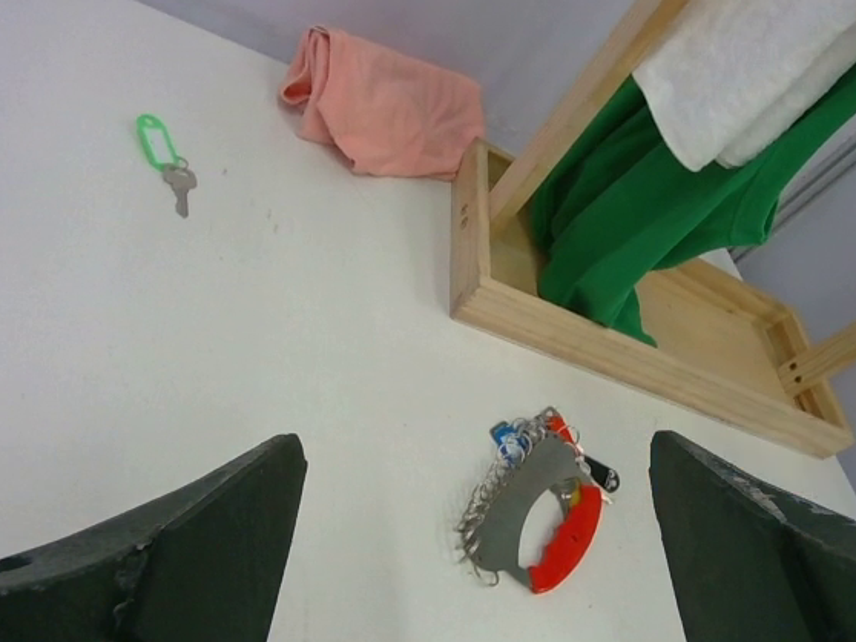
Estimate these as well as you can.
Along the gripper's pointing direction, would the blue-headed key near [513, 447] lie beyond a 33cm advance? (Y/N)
N.
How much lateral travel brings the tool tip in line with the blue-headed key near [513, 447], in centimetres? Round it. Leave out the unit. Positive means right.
+3
